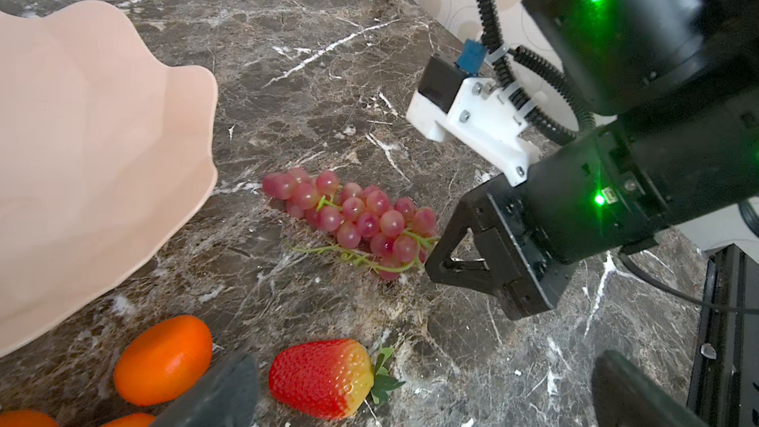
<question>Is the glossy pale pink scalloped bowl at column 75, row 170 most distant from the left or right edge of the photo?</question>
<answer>right</answer>
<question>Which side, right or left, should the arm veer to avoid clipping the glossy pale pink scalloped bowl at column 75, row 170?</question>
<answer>right</answer>
